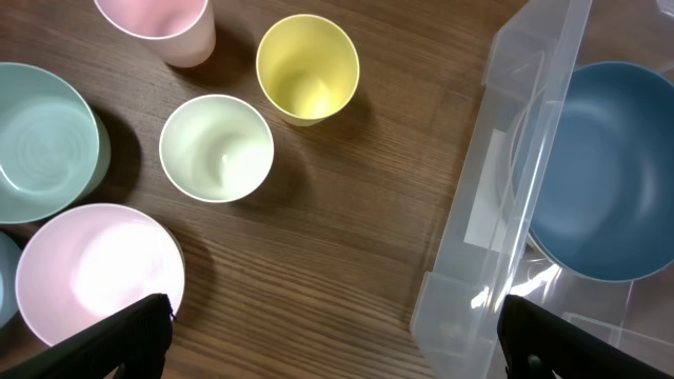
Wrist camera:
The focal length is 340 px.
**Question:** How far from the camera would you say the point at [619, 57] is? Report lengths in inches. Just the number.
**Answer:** 15.2

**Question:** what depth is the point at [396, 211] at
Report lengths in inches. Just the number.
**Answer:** 13.6

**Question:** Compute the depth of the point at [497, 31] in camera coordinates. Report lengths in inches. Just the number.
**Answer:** 14.4

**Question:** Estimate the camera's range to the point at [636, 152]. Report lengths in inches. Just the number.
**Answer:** 13.8

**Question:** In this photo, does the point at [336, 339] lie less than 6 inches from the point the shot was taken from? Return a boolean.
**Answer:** False

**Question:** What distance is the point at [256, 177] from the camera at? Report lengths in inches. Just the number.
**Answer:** 12.6

